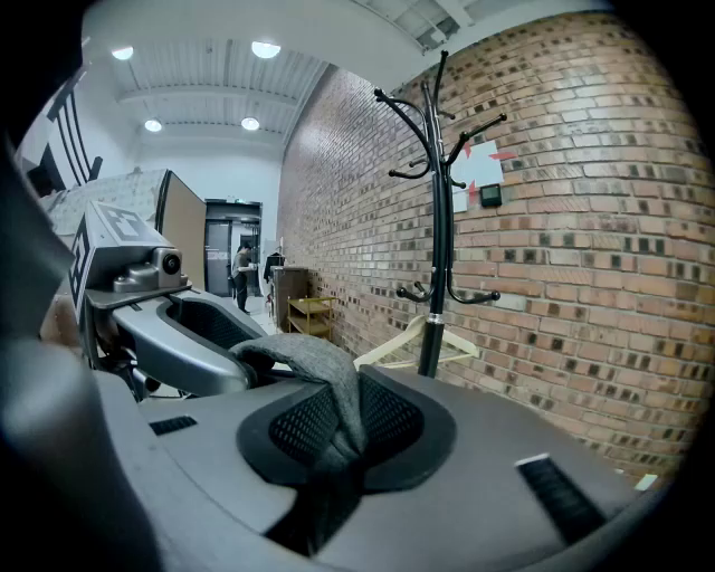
Prompt: How far from the camera would you say pixel (274, 211) is, in inches?
Response: 189.5 in

Prompt: If I'm looking through this camera, how far away is pixel (422, 291), in inches?
Response: 18.9 in

Prompt: I need the actual distance from pixel (422, 291) to pixel (441, 284), not the on-screen one. In inches, please.
Response: 4.3 in

Prompt: Depth ordering question: pixel (212, 236) in front of pixel (390, 205) relative to the camera? True or false?
Response: false

Prompt: how far away is pixel (425, 296) from the camera in this shot
In inches, please.
Response: 14.4 in

